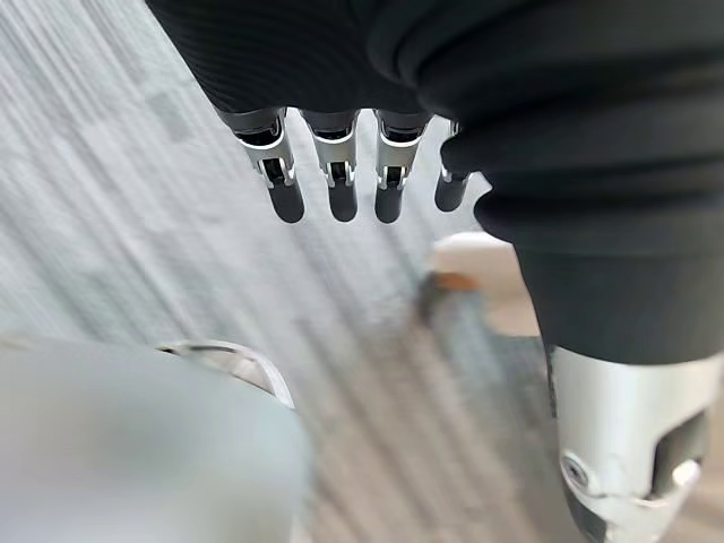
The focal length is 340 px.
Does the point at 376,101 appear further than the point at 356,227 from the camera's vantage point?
No

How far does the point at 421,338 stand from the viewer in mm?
602

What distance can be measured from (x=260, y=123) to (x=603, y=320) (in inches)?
4.42

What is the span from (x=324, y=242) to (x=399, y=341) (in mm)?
216

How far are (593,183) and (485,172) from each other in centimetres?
2.0

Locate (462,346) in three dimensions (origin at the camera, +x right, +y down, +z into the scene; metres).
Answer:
(0.160, 0.114, 0.606)

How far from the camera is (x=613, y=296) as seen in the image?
0.061m

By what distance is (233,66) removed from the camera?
0.256ft

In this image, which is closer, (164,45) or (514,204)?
(514,204)

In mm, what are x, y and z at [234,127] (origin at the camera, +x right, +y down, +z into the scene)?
(-46, -52, 115)

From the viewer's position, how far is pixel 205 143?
0.547 m

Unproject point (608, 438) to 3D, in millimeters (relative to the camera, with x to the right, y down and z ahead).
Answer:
(49, 32, 71)

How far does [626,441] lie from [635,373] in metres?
0.016

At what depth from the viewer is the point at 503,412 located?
0.625 m

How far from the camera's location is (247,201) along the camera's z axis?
0.563 m

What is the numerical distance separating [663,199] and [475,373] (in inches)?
23.72

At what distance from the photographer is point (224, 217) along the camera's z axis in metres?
0.562

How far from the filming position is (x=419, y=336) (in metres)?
0.602

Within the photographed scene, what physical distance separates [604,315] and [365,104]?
72 mm

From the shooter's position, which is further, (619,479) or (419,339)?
(419,339)

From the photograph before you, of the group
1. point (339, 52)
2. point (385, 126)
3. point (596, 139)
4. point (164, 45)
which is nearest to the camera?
point (596, 139)

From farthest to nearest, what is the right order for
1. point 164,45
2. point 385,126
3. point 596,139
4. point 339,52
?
point 164,45 > point 385,126 > point 339,52 > point 596,139

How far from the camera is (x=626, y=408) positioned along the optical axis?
2.64 inches
